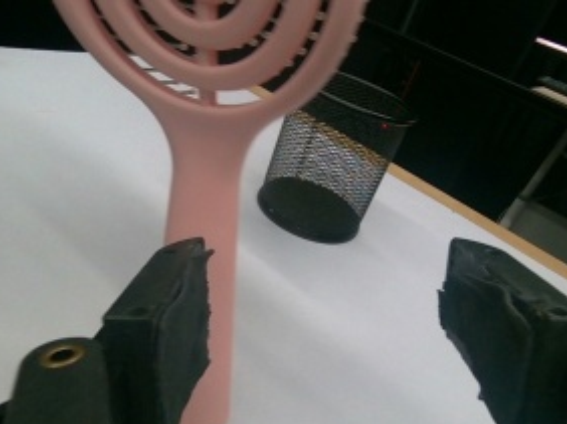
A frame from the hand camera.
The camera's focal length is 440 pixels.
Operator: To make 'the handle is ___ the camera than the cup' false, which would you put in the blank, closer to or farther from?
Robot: farther from
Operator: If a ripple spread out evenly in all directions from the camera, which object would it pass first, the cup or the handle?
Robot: the handle
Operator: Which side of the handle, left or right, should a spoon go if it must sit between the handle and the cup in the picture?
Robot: right
